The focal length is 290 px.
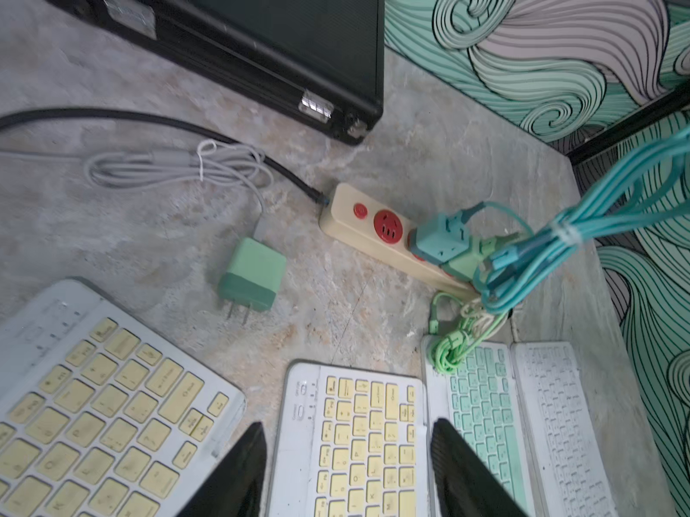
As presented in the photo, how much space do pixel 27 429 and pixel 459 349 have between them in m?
0.342

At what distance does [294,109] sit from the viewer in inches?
12.34

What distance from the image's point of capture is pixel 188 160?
0.851 feet

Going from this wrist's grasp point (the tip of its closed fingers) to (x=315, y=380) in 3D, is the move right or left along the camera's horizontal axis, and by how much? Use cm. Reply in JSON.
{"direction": "left", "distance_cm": 2.7}

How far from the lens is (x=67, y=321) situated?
192 millimetres

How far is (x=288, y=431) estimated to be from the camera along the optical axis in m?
0.229

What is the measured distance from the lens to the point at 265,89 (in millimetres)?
295

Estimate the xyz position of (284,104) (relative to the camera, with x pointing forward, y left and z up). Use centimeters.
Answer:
(30.9, 6.3, 15.1)

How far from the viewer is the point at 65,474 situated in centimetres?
17.0

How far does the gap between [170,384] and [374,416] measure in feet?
0.561

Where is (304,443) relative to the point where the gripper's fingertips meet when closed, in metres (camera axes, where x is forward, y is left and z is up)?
(0.137, 0.034, -0.088)

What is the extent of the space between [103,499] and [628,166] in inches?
14.06

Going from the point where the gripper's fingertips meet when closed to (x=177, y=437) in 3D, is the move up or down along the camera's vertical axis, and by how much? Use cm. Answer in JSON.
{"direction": "down", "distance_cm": 6.3}

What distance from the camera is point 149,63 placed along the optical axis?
275mm

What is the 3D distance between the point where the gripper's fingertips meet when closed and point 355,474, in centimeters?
19.0

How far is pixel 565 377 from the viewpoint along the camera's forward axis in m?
0.420

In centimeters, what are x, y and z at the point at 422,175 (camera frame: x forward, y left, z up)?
(41.7, -11.2, 11.1)

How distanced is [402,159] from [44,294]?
1.248ft

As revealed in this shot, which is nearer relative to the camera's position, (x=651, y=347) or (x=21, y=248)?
(x=21, y=248)

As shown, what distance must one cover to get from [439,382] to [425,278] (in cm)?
10.8

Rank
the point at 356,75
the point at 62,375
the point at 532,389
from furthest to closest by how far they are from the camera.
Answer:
the point at 532,389 > the point at 356,75 > the point at 62,375

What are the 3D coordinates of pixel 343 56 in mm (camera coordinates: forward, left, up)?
(311, 2, 200)

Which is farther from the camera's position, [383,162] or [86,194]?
[383,162]

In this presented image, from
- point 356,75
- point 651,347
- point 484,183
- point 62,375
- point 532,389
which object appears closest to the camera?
point 62,375

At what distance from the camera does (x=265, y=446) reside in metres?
0.090

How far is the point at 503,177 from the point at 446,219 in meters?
0.326
